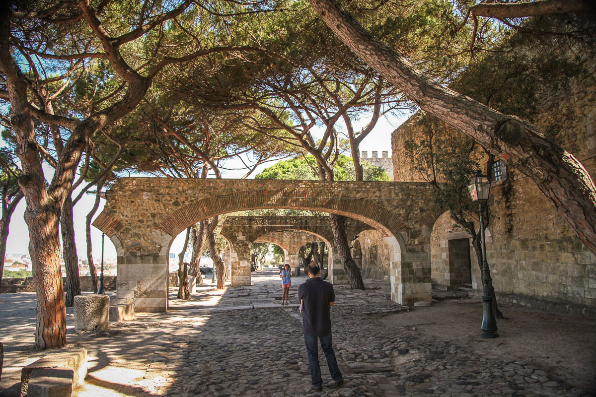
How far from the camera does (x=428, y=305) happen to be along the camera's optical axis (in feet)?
34.3

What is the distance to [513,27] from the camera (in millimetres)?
6652

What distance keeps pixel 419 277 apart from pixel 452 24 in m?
6.16

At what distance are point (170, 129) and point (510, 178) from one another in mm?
9931

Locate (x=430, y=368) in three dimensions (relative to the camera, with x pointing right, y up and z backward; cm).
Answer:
(160, -207, -489)

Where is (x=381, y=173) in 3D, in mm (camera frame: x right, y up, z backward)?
(6314, 1866, -30672)

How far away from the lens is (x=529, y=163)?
402 cm

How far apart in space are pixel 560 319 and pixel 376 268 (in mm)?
13751

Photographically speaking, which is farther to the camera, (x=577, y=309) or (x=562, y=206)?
(x=577, y=309)

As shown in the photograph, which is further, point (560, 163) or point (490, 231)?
point (490, 231)

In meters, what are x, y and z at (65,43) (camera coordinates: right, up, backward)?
(-5.55, 3.69, -9.63)

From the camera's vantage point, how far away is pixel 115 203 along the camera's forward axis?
9.85 meters

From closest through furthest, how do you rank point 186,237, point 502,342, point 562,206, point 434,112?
point 562,206 < point 434,112 < point 502,342 < point 186,237

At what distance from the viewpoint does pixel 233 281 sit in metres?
18.2

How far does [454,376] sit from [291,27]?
824 centimetres

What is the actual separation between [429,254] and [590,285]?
3.47 meters

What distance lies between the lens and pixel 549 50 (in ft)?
28.5

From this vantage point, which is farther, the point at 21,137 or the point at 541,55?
the point at 541,55

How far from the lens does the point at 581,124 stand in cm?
822

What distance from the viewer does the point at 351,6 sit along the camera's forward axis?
27.3 feet

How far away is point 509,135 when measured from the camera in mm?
4090

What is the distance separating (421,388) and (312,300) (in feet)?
4.79

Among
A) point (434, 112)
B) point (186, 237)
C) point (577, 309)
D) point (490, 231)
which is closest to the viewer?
point (434, 112)
